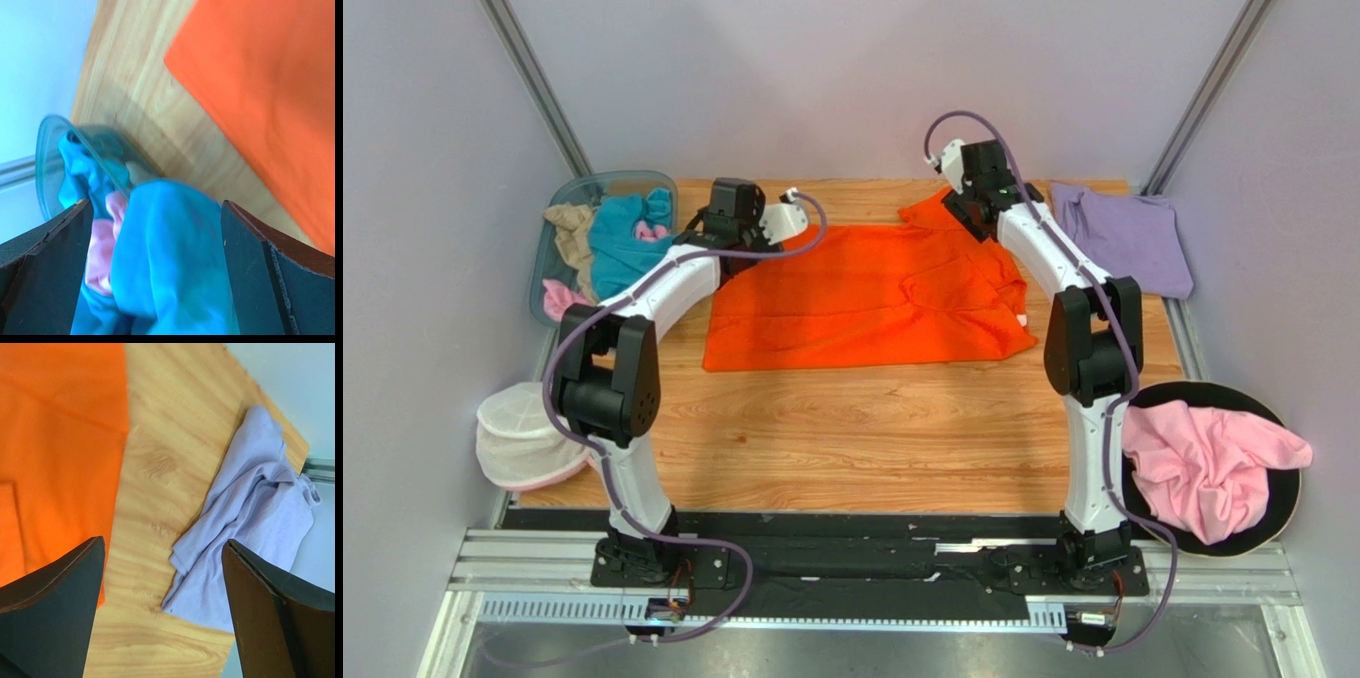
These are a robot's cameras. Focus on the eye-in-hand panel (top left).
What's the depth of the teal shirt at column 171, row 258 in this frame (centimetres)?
about 19.3cm
